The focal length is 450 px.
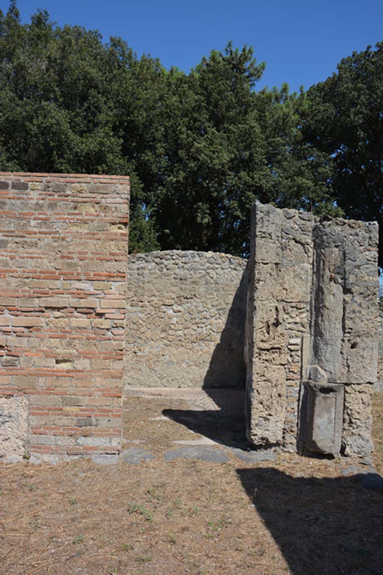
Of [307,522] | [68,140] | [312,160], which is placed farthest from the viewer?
[312,160]

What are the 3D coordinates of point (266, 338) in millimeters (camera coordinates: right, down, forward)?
(943, 637, 5590)

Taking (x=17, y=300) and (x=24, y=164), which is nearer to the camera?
(x=17, y=300)

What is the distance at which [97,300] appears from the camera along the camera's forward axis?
511 cm

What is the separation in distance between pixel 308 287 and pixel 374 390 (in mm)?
5546

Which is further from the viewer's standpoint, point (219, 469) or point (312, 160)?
point (312, 160)

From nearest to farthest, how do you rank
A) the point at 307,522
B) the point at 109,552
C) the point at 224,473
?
the point at 109,552, the point at 307,522, the point at 224,473

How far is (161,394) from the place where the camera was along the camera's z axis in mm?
9383

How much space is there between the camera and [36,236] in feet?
16.8

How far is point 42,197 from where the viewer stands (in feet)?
16.9

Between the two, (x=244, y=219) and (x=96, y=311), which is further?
(x=244, y=219)

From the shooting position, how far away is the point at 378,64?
57.5 feet

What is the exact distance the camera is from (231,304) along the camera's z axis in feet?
34.2

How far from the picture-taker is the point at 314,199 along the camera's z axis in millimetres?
16938

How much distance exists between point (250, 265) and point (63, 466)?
134 inches

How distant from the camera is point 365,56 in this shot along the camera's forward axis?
1844 centimetres

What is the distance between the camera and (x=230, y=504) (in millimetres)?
4367

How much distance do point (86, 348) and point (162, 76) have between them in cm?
1780

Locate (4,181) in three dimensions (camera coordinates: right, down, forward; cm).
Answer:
(-218, -124, 518)

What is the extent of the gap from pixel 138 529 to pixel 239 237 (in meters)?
15.1

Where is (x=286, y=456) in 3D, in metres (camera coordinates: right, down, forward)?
(1.19, 2.11, 5.58)

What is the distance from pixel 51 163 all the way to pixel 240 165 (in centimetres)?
674

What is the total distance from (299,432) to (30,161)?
45.3 feet
